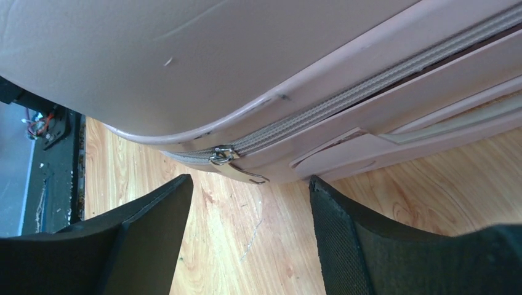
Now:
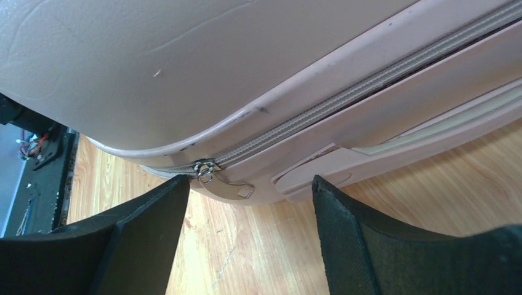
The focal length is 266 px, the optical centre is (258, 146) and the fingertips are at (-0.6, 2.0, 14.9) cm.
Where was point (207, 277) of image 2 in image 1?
[234, 251]
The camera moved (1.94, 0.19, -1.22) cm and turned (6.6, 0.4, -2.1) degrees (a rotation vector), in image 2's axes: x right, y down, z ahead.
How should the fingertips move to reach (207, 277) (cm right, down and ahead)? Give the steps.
In image 1: (234, 251)
Lens distortion: small
With the camera's turn undone = (234, 251) rotated by (-6.6, -0.4, 2.1) degrees = (226, 287)
Disparity in x = 226 - 207 = 19 px
Pixels from centre = 226 - 258 = -32 px
Depth = (focal length * move right - pixels from centre * move ahead) / disparity = (266 * 1.94 - (-32) * (-1.22)) / 19 = (516.04 - 39.04) / 19 = 477 / 19 = 25.1 cm
Right of the camera ≈ -4.9 cm
Down from the camera ≈ 12.5 cm
Offset = (right, down, depth) - fingertips = (-4.9, 12.5, 25.1) - (-0.6, 2.0, 14.9) = (-4.3, 10.5, 10.2) cm
Between the fingers? no
